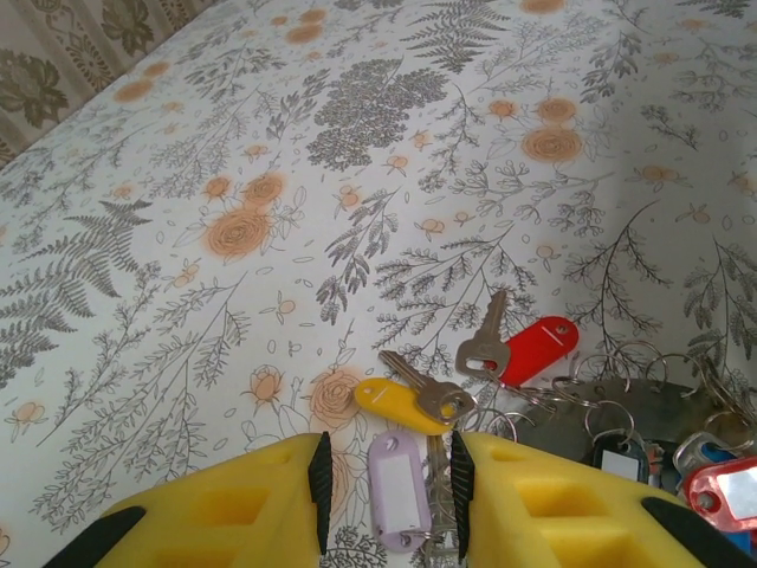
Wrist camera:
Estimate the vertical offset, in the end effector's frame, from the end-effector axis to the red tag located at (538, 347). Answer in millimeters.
Down: 50 millimeters
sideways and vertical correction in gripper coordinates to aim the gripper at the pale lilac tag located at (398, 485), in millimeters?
Right: 4 millimeters / down: 90 millimeters
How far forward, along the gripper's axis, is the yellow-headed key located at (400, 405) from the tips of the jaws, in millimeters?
Roughly 93 millimeters
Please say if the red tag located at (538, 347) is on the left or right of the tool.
Right
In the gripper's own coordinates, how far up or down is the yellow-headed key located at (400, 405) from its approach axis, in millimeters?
Down: 67 millimeters
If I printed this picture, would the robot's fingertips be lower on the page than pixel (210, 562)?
No
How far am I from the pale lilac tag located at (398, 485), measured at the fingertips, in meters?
Roughly 0.113 meters
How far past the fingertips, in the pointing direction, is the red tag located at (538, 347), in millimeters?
Roughly 114 millimeters
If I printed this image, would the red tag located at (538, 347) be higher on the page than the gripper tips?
Yes
